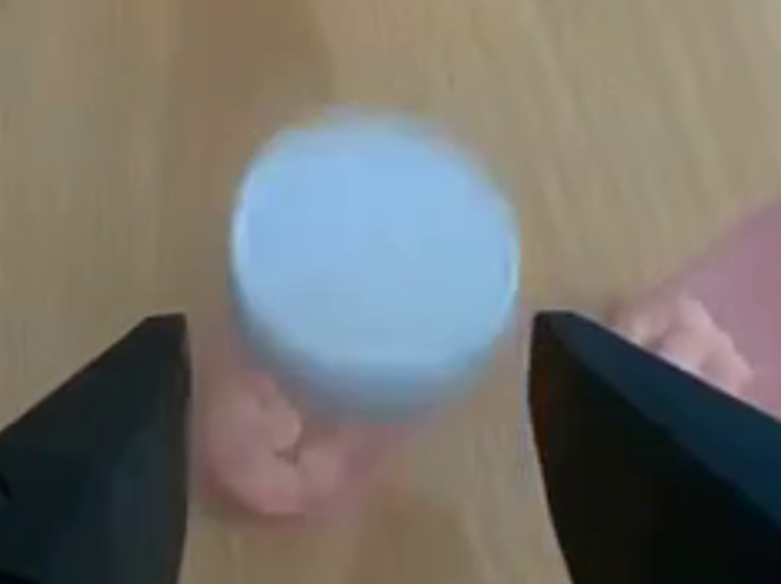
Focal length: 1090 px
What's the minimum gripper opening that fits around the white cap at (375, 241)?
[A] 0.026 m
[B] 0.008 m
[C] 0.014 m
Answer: A
